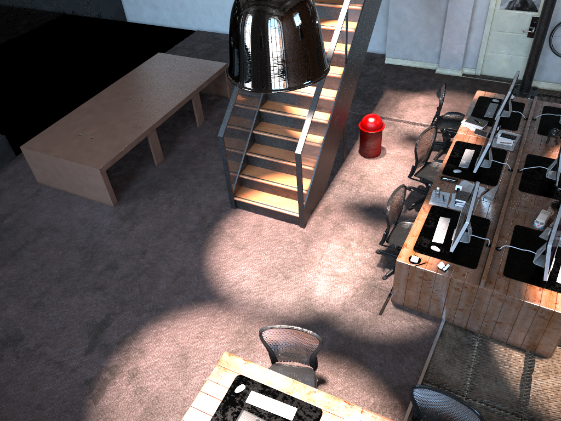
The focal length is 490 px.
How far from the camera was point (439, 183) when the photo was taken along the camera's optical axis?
6246mm

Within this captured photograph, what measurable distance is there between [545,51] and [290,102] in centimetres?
514

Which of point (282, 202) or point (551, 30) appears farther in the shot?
point (551, 30)

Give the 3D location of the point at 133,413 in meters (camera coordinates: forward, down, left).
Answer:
(4.99, 2.09, 1.51)

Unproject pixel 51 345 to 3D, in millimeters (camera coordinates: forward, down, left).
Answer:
(5694, 1583, 2687)

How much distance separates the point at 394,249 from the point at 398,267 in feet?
1.64

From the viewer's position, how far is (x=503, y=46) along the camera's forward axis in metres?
9.29

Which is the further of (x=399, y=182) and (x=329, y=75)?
(x=399, y=182)

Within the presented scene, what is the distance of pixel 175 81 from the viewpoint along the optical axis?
8936 millimetres

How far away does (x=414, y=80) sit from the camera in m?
9.82

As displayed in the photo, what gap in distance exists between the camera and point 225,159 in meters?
6.68

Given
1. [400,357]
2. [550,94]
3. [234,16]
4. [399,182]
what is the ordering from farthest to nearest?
1. [550,94]
2. [399,182]
3. [400,357]
4. [234,16]

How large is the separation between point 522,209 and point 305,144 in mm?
2724

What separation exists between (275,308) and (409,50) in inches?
269

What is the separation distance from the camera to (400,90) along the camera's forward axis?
959cm

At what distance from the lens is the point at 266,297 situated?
599cm

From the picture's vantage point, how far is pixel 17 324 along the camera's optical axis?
596 centimetres

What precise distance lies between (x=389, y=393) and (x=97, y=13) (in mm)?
11893

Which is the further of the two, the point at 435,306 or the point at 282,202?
the point at 282,202

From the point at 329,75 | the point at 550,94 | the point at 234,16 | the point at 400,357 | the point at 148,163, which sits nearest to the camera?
the point at 234,16

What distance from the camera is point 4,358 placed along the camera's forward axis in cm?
561

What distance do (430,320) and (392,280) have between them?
68 centimetres

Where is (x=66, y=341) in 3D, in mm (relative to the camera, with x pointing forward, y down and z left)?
(5716, 1544, 2517)
